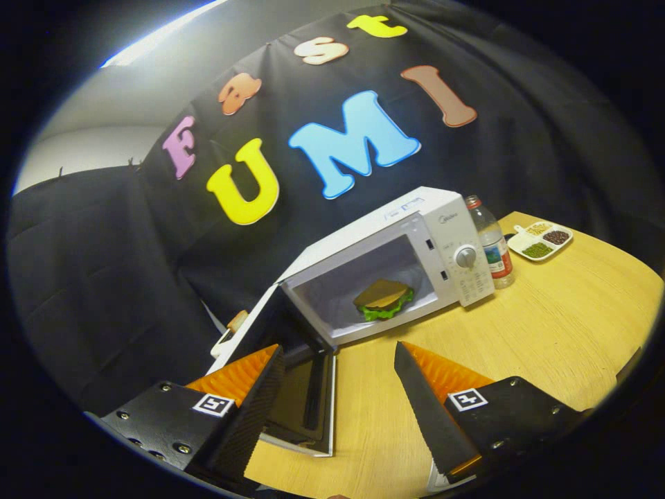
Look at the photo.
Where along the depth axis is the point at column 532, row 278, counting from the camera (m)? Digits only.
0.317
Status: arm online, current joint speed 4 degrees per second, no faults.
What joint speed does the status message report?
The reported joint speed is 4 degrees per second.
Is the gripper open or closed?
The gripper is open.
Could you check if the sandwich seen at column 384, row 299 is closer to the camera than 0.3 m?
no
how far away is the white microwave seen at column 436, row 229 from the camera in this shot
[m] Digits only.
0.324
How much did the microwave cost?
Can't tell from the photo
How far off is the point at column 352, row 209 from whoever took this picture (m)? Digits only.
0.698
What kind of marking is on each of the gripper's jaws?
A black and white square tag
